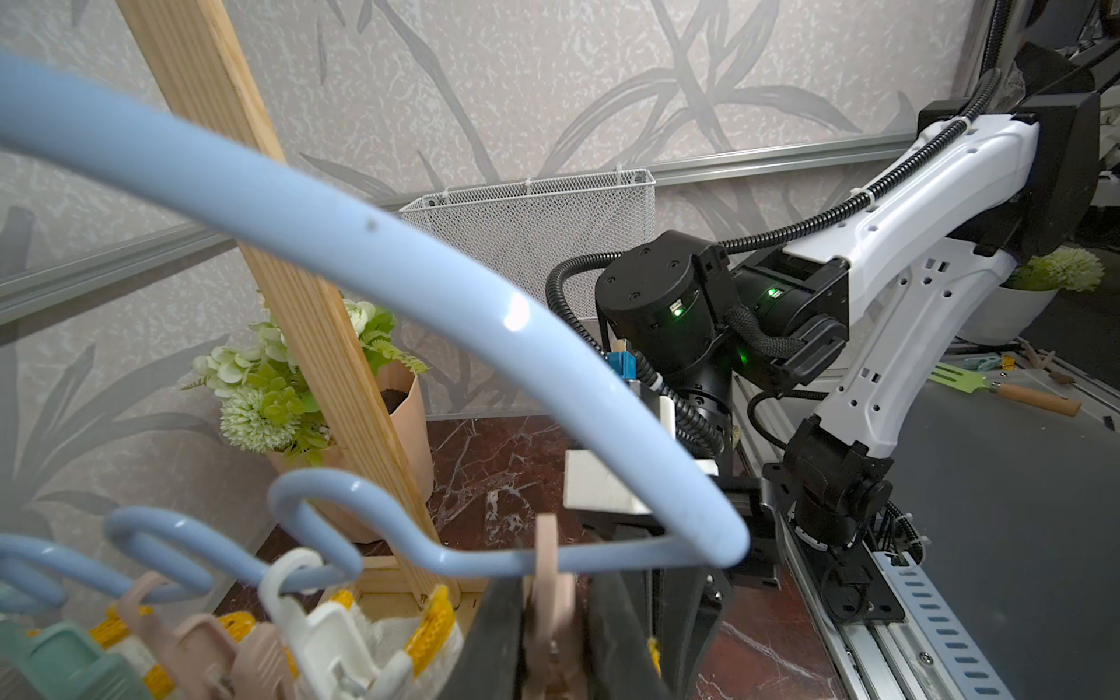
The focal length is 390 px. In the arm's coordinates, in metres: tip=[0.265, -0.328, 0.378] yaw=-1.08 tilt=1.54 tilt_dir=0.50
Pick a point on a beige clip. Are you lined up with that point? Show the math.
Beige clip: at (548, 599)
Going straight down, the gripper lands at: (558, 570)
Offset right in the image ≈ 0.000 m
Offset up in the image ≈ -0.016 m
Image right, in the arm's axes = (cos(yaw), sin(yaw)) = (cos(-1.08), sin(-1.08)) = (0.471, -0.882)
Image up, in the arm's axes = (-sin(yaw), cos(yaw)) = (0.882, 0.471)
Move = offset right × image right + offset up × image up = 0.000 × (0.471, -0.882) + (-0.016) × (0.882, 0.471) = (-0.014, -0.008) m
New position = tip + move = (0.265, -0.328) + (-0.014, -0.008) = (0.251, -0.336) m
Distance to move = √((-0.014)² + (-0.008)²) = 0.016 m
Lined up (within 0.02 m)? 0.016 < 0.02, so yes
